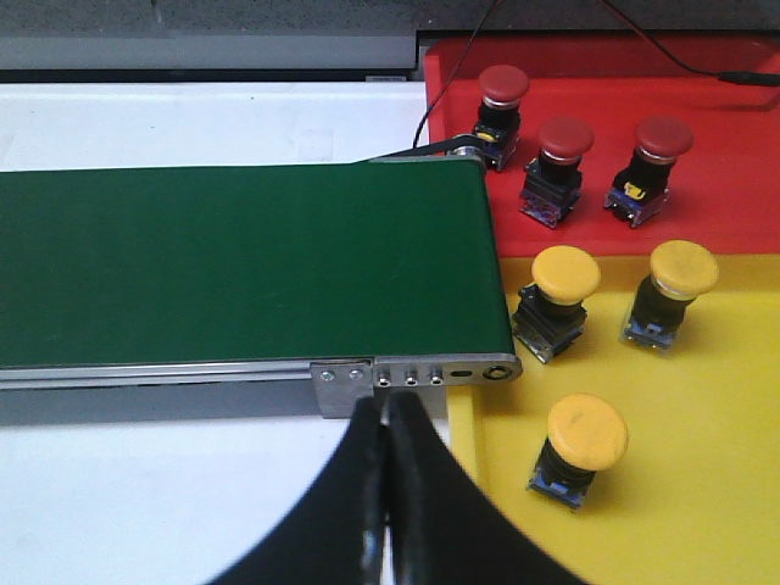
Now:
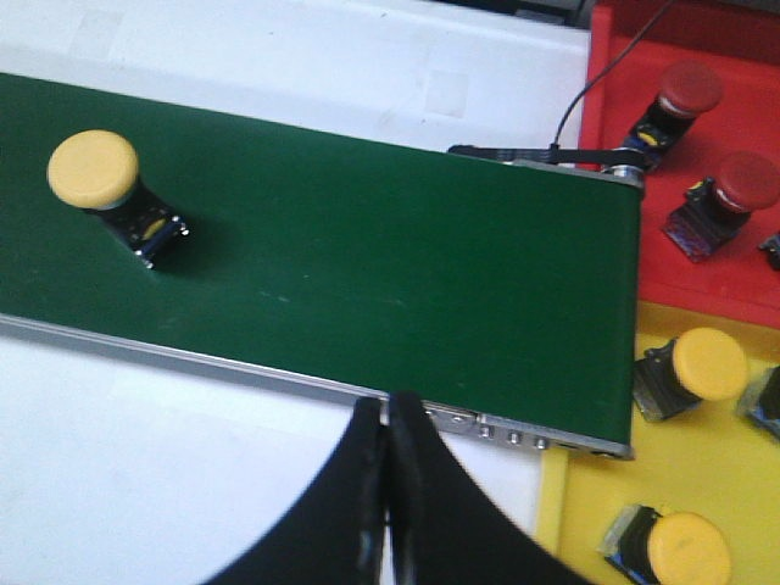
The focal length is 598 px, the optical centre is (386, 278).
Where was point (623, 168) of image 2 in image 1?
[463, 149]
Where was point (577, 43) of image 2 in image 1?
[419, 90]
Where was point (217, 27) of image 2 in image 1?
[103, 130]
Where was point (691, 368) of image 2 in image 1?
[549, 278]
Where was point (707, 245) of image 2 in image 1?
[556, 207]
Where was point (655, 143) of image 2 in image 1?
[491, 138]
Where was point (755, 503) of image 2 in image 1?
[662, 413]
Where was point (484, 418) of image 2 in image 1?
[376, 360]
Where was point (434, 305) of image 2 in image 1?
[316, 278]
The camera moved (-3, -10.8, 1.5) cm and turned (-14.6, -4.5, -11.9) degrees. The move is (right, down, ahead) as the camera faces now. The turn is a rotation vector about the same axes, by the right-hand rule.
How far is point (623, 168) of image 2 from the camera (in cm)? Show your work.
Same point in image 1: (463, 149)
Lens distortion: small
With the camera's turn undone = (463, 149) rotated by (14.6, 4.5, 11.9) degrees = (565, 1)
Disparity in y = 1 - 168 = -167 px
Pixels from centre = 1 - 278 = -277 px
Depth = (focal length * move down - pixels from centre * move ahead) / disparity = (598 * (-10.8) - (-277) * 1.5) / (-167) = (-6458.4 - (-415.5)) / (-167) = -6042.9 / (-167) = 36.2 cm
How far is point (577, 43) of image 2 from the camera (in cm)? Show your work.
Same point in image 1: (419, 90)
Lens distortion: small
With the camera's turn undone = (419, 90) rotated by (14.6, 4.5, 11.9) degrees = (534, -80)
Disparity in y = -80 - 43 = -123 px
Pixels from centre = -80 - 278 = -358 px
Depth = (focal length * move down - pixels from centre * move ahead) / disparity = (598 * (-10.8) - (-358) * 1.5) / (-123) = (-6458.4 - (-537)) / (-123) = -5921.4 / (-123) = 48.1 cm
